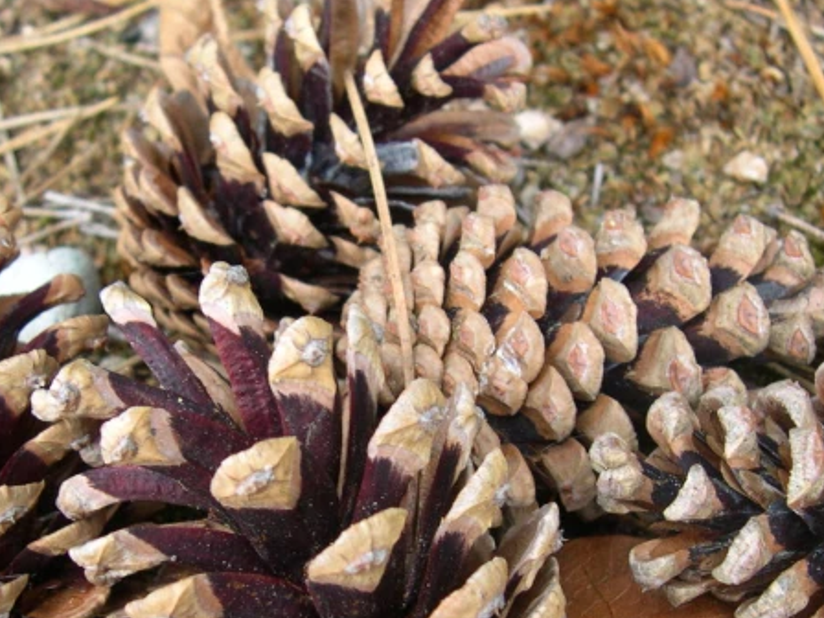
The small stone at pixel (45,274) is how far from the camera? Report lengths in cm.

23.6 cm

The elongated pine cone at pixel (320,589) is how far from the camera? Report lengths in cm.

17.9 cm

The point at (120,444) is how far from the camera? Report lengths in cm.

18.2 cm

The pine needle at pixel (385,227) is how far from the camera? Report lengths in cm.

20.8 cm

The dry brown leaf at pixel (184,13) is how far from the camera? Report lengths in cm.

24.8 cm

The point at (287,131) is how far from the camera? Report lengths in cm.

21.6 cm

